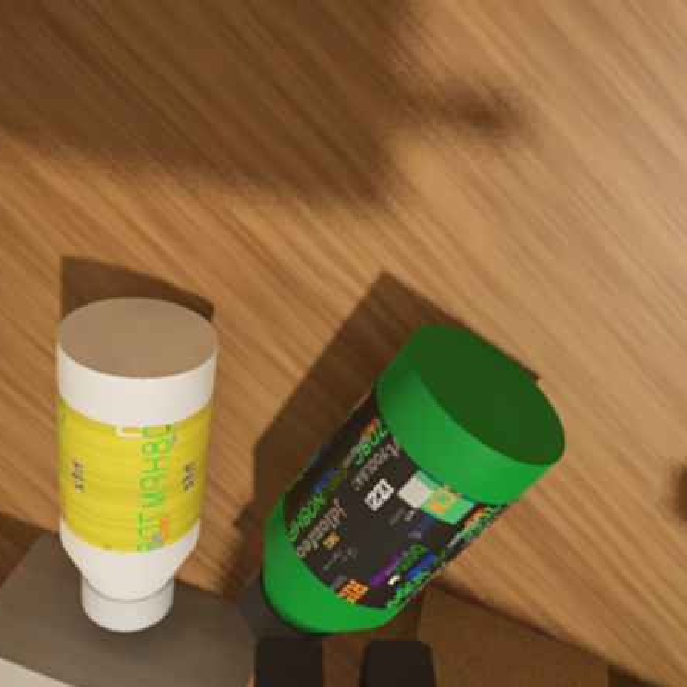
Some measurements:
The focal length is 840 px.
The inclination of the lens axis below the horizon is 60 deg.
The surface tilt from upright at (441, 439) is 71 deg.
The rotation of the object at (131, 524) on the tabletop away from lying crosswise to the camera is 80 deg.
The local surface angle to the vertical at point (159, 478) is 48 deg.
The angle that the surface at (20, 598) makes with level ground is 90 deg.
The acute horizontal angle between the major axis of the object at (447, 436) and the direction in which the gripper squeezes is 62 deg.
